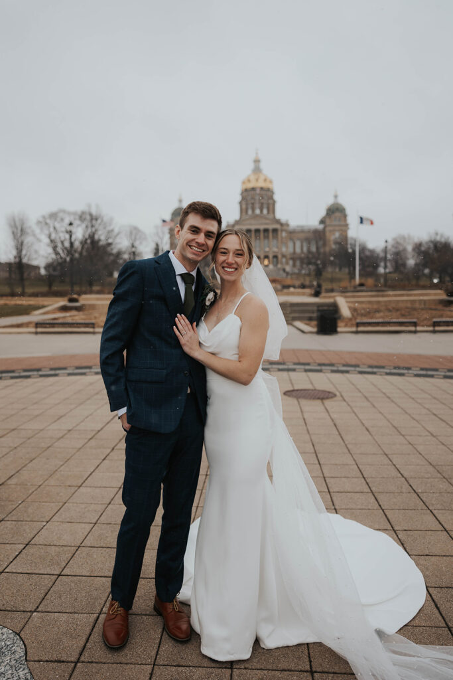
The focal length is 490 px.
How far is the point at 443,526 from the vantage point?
3957 mm

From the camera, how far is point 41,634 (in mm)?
2699

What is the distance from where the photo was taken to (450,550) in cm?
357

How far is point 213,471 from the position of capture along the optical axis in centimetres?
279

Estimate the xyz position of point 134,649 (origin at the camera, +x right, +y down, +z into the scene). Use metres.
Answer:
(-0.49, 1.65, 2.59)

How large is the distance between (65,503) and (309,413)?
13.7 ft

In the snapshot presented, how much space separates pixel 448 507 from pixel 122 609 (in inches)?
118

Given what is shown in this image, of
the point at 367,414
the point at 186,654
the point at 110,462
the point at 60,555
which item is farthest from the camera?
the point at 367,414

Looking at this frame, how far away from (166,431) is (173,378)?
284 millimetres

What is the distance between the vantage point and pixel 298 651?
2.60m

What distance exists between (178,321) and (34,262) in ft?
234

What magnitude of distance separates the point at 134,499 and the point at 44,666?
905 mm

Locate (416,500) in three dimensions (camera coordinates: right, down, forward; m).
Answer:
(1.73, 1.46, 4.45)

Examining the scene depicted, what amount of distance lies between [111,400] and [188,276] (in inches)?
31.0

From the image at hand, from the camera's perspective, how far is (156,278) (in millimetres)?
2646

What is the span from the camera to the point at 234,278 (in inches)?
108

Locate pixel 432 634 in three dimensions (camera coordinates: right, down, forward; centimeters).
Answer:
(114, 163, 270)

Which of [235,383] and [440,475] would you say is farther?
[440,475]

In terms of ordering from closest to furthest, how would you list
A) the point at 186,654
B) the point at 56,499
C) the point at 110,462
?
the point at 186,654 < the point at 56,499 < the point at 110,462

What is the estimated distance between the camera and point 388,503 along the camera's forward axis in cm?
437

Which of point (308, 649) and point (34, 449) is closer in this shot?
point (308, 649)

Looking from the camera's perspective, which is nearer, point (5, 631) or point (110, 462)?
point (5, 631)

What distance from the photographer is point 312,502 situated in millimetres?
2877
